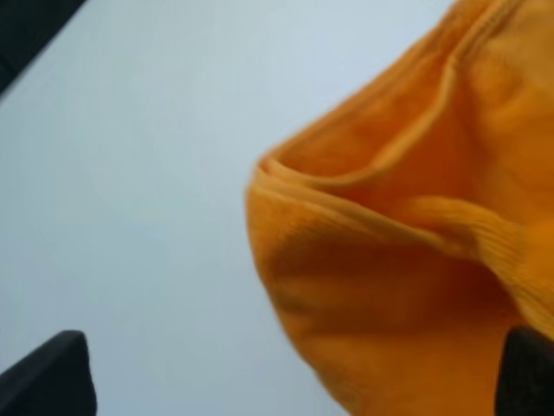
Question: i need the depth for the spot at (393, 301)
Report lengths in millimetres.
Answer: 184 mm or so.

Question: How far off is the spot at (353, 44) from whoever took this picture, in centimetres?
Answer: About 29 cm.

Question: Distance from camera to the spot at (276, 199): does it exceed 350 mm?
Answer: no

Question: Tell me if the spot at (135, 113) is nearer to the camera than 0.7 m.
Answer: yes

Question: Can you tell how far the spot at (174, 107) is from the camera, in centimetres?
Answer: Depth: 36 cm.

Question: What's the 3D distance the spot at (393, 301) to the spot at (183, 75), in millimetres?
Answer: 240 mm or so.

